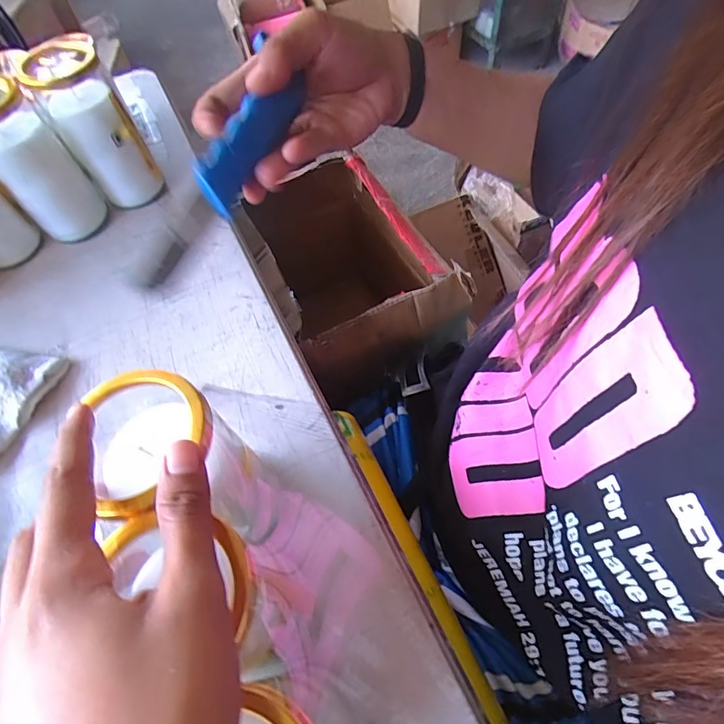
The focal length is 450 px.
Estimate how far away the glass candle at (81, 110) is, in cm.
46.2
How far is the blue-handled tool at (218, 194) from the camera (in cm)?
24.3
